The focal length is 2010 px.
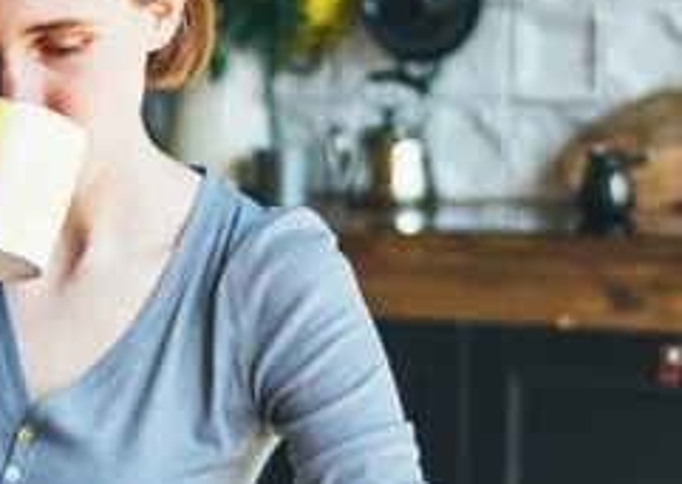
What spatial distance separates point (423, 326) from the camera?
301 cm

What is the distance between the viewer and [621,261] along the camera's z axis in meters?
2.85

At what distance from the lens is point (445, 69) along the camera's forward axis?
3.67 meters

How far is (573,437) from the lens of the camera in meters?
2.96

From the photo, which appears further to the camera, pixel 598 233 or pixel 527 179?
pixel 527 179

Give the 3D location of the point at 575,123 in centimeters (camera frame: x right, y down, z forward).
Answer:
(41, -21, 360)

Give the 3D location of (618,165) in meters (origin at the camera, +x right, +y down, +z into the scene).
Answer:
(0.42, -0.11, 3.07)

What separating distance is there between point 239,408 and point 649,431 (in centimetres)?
146

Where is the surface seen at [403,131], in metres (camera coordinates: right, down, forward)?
(0.11, -0.19, 3.56)

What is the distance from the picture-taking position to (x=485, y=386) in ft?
9.79

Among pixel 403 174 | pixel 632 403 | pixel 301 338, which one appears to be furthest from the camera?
pixel 403 174

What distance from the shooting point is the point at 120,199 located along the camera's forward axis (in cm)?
163

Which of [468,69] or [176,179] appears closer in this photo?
[176,179]

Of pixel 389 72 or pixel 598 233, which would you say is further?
pixel 389 72

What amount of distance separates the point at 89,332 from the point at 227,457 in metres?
0.15

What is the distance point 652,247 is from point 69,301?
1386mm

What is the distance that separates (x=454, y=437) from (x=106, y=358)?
151cm

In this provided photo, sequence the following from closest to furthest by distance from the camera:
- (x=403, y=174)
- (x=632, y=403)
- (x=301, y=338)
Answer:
1. (x=301, y=338)
2. (x=632, y=403)
3. (x=403, y=174)

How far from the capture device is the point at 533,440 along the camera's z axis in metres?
2.98

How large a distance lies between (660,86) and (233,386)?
6.95 ft

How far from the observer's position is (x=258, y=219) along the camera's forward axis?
1616 mm

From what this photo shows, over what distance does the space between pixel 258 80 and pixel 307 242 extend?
2.14 m

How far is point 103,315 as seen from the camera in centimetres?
158
